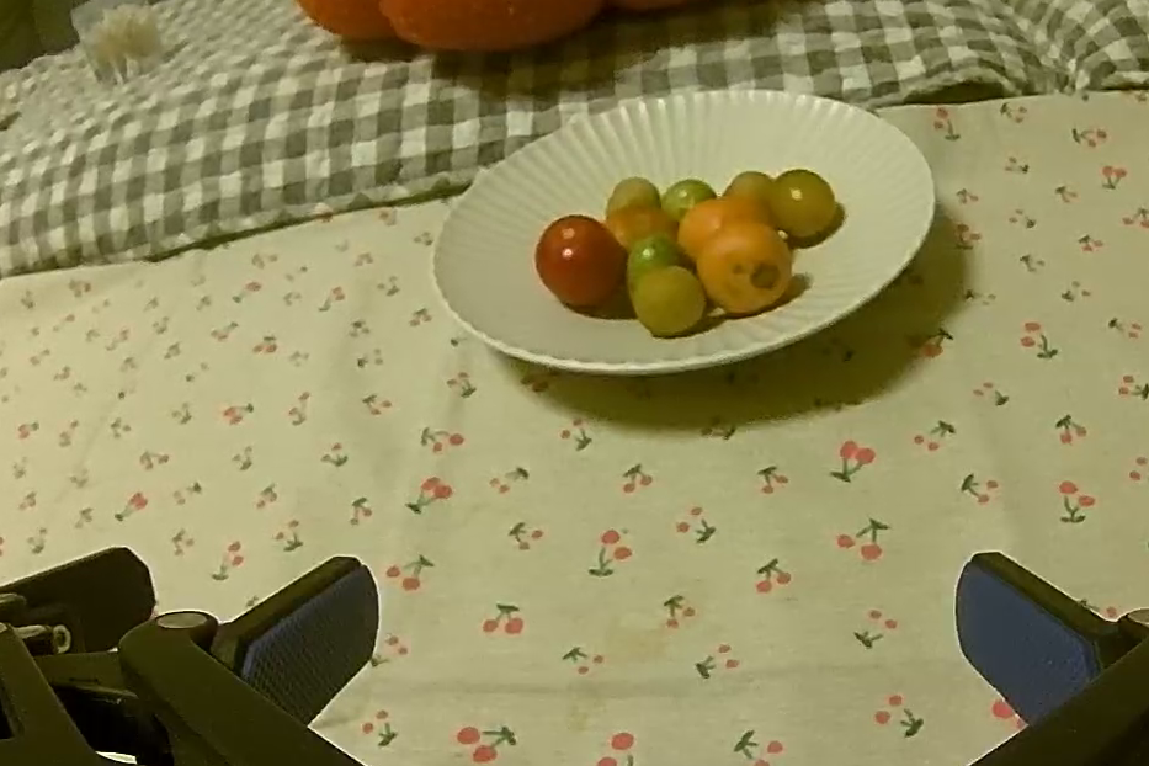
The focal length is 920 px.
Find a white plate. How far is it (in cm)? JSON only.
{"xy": [691, 134], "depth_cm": 45.4}
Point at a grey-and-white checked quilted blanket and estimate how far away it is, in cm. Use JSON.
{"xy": [260, 123], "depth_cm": 51.6}
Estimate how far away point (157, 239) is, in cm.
51.5
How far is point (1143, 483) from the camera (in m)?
0.274
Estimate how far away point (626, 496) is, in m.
0.316
